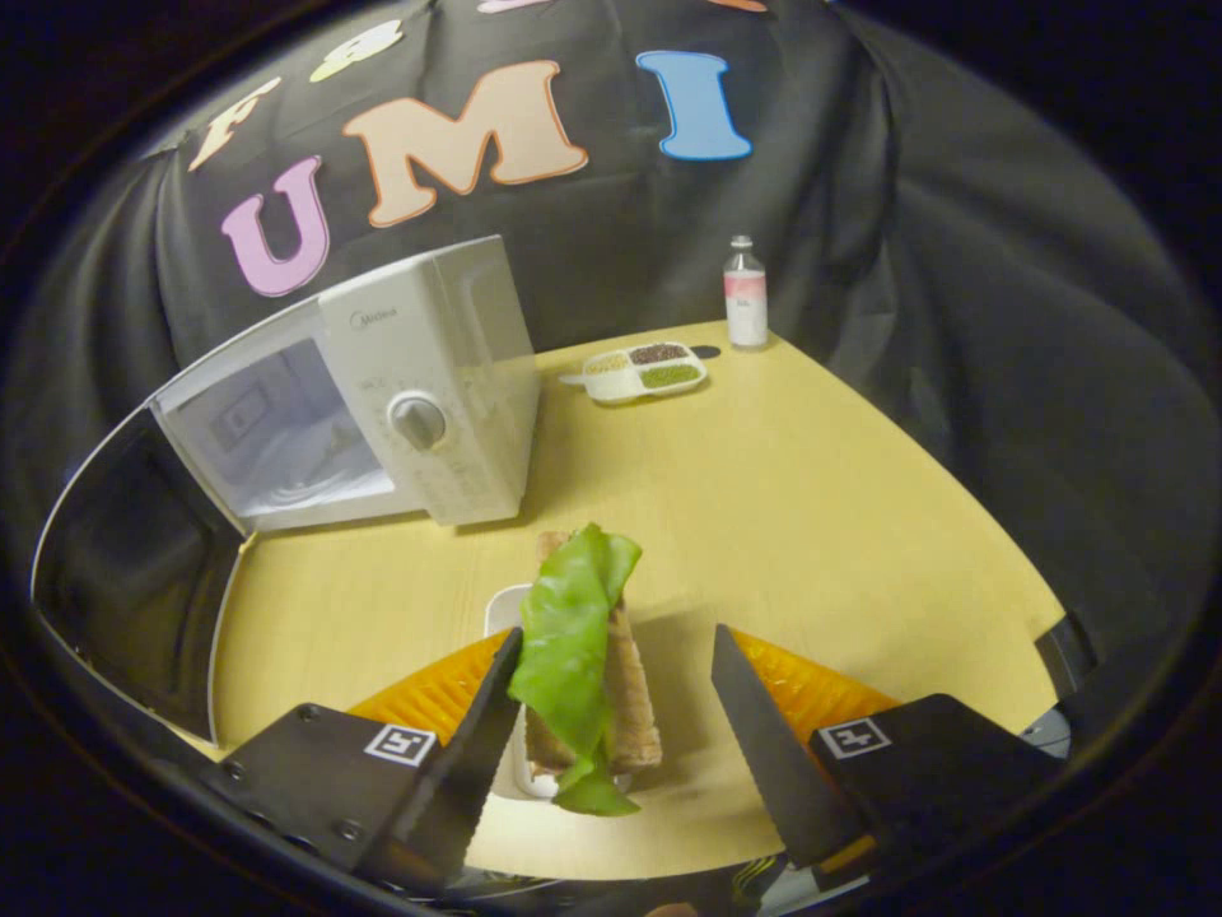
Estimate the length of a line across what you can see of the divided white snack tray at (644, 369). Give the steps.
Actual size ≈ 17.1 cm
Edges: (576, 384), (703, 361)
Apparent size = √((703 − 576)² + (384 − 361)²) = 129 px
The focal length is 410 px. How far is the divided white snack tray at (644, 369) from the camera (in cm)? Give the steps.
Distance from the camera = focal length × actual size ÷ apparent size = 410 × 17.1 ÷ 129 = 54.3 cm
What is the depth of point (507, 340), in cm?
38.8
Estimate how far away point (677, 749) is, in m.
0.176
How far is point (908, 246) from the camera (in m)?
0.543
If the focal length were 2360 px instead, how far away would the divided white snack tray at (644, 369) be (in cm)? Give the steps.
Distance from the camera = focal length × actual size ÷ apparent size = 2360 × 17.1 ÷ 129 = 312.8 cm
